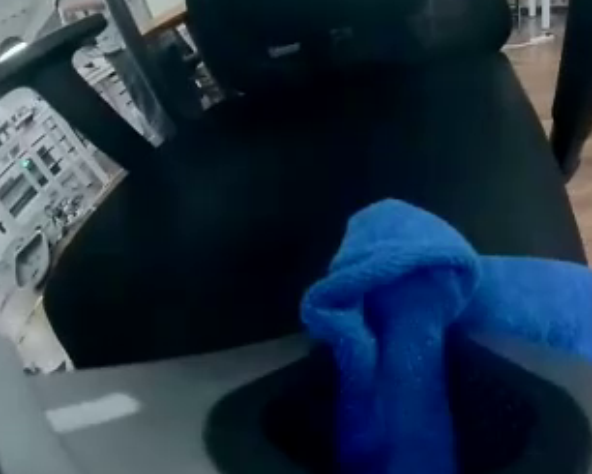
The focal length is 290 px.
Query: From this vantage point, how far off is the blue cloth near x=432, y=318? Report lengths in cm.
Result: Approximately 8.4 centimetres.
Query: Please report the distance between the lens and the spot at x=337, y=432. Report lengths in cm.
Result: Approximately 9.3 centimetres.
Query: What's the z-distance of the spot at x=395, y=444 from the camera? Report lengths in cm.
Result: Approximately 8.5 centimetres.
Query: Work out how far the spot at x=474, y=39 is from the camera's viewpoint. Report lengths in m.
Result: Approximately 0.261 metres.
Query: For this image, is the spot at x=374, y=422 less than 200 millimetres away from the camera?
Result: Yes.
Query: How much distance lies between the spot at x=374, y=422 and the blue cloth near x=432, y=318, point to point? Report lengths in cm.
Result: Approximately 3.9 centimetres.
